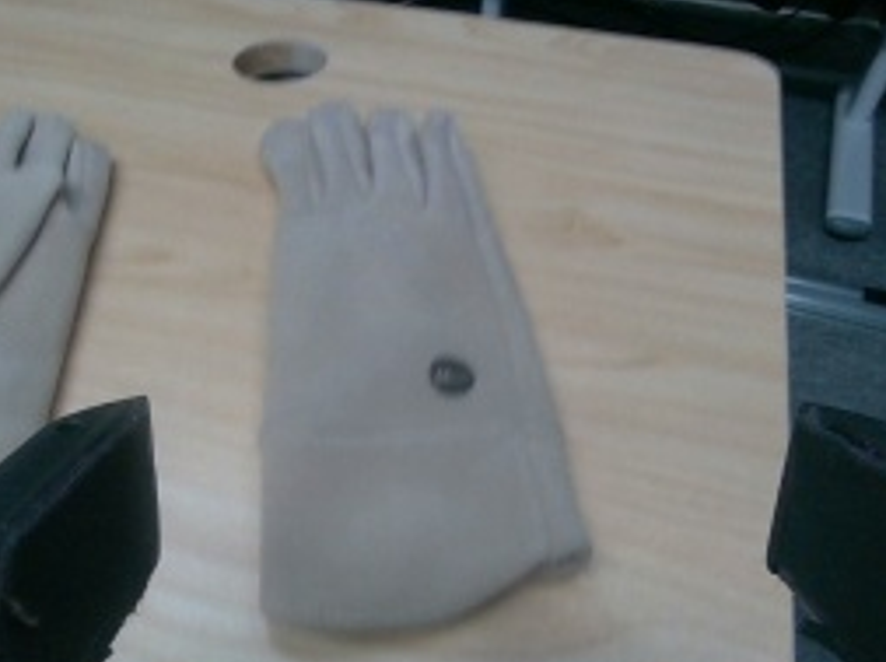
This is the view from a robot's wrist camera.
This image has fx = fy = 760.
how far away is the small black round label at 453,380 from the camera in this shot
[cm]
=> 23.3 cm.
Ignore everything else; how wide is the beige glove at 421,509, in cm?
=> 8.5 cm.
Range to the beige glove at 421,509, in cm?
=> 20.5 cm.
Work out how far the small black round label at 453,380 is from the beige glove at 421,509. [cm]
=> 4.6 cm.
